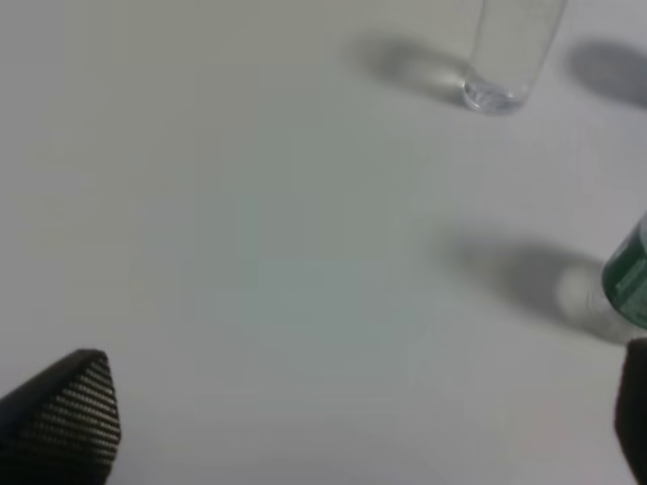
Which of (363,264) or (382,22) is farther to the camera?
(382,22)

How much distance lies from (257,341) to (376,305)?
78 millimetres

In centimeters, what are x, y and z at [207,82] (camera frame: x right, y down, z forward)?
(-9.7, -13.2, 52.0)

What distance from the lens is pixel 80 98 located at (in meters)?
0.507

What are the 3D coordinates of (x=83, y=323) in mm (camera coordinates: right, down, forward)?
(-146, 52, 377)

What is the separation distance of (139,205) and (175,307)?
0.304ft

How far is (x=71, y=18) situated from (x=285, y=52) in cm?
20.6

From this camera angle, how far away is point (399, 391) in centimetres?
35.1

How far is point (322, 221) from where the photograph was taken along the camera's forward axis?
1.404 ft

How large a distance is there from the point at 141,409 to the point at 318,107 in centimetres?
27.5

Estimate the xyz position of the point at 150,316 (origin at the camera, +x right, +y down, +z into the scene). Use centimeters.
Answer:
(-10.6, 4.8, 38.0)

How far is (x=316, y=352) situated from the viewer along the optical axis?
14.40 inches

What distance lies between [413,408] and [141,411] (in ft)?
0.496

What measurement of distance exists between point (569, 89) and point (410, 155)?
160 mm

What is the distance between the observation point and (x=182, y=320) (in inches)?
14.92

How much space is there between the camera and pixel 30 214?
0.432 m

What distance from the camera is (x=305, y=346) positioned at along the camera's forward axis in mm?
368

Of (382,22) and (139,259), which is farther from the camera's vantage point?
(382,22)

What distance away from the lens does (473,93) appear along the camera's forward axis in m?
0.491

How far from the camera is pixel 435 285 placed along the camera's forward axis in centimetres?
39.6

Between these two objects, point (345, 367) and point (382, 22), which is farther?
point (382, 22)
